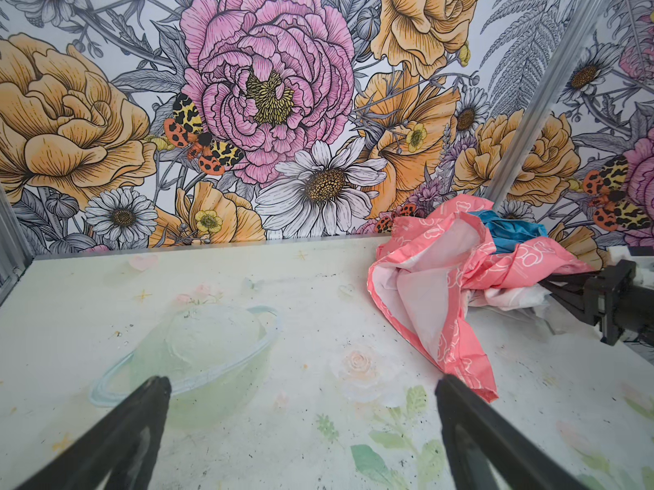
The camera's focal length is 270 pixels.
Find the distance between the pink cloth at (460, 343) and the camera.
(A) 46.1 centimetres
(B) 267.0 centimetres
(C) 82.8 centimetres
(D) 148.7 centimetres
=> (A) 46.1 centimetres
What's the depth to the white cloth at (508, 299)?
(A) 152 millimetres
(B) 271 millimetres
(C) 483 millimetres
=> (C) 483 millimetres
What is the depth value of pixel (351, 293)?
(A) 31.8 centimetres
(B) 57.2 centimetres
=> (B) 57.2 centimetres
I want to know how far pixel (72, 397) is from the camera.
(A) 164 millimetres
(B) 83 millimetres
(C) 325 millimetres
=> (C) 325 millimetres
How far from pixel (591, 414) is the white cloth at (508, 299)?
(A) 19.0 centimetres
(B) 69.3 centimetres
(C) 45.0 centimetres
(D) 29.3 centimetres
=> (A) 19.0 centimetres
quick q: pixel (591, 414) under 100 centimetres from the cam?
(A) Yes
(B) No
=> (A) Yes
